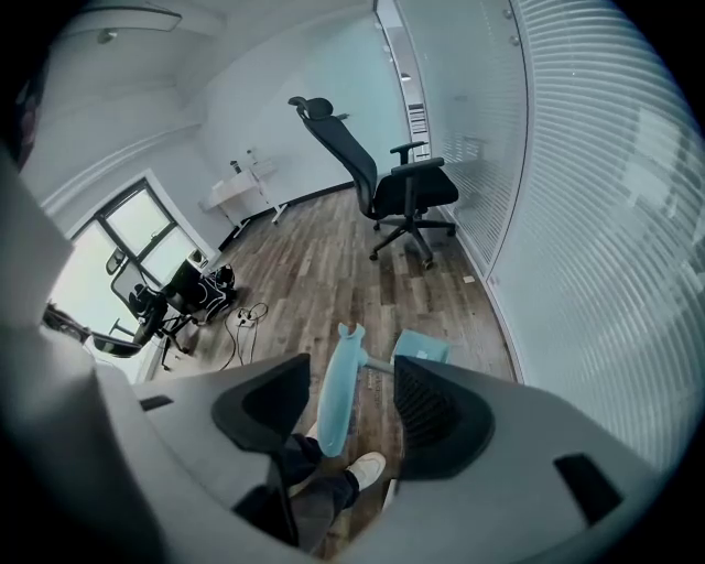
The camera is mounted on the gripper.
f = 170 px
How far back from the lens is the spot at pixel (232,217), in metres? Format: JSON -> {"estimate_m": 2.72}
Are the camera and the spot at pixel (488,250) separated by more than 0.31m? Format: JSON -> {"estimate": true}
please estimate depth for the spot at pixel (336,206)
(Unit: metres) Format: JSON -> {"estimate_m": 2.18}
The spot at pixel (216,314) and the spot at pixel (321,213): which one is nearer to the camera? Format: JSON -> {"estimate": "spot at pixel (216,314)"}
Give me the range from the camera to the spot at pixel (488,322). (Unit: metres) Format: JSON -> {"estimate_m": 0.69}
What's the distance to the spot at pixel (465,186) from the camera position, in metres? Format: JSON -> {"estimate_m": 0.87}
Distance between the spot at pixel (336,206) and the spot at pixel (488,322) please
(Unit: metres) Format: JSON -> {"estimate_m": 2.12}
